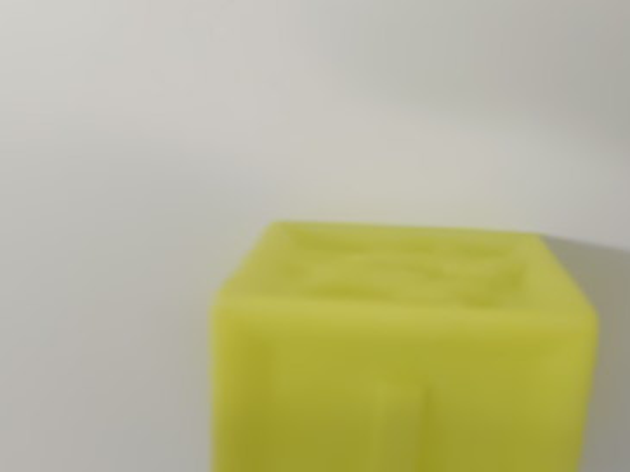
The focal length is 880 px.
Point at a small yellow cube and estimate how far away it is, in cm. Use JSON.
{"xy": [401, 370], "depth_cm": 12.5}
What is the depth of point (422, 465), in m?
0.129
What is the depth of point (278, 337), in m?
0.123
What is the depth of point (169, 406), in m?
0.180
